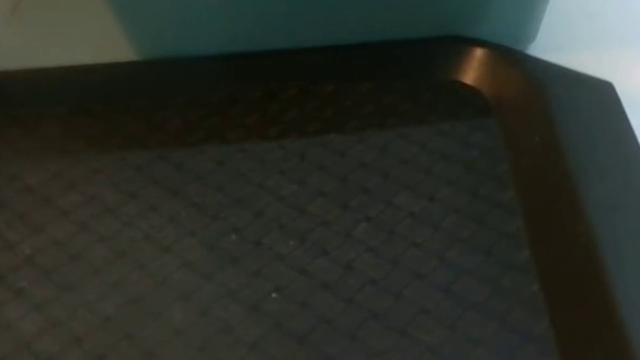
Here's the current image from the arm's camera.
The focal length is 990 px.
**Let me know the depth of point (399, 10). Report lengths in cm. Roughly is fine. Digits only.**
39

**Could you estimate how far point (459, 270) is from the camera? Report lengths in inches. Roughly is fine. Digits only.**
12

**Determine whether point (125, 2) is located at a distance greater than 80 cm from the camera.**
no

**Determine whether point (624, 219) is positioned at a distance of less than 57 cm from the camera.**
yes

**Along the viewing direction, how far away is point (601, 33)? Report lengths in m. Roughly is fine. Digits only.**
0.43

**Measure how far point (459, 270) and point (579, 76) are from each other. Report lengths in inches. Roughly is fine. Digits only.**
3

